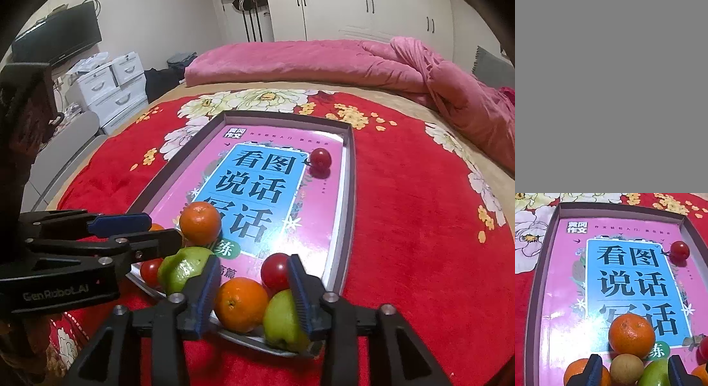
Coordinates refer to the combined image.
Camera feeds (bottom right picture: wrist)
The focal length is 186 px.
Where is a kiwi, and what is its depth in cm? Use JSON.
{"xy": [626, 368], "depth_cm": 13.8}
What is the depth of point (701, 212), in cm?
37.3
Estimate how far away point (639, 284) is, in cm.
22.6
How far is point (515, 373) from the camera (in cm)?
14.2
